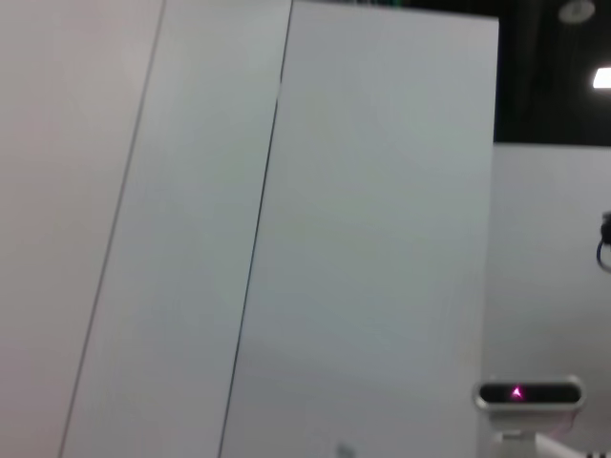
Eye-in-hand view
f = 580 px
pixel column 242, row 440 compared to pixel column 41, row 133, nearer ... pixel column 41, row 133
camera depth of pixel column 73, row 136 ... 51.4 centimetres
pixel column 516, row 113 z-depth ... 386.0 centimetres
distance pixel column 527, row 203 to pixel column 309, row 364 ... 87.7 centimetres
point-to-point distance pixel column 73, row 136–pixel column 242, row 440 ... 55.3 centimetres
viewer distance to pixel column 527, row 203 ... 150.9 centimetres
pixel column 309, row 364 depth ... 90.6 centimetres
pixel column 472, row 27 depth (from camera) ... 105.3 centimetres
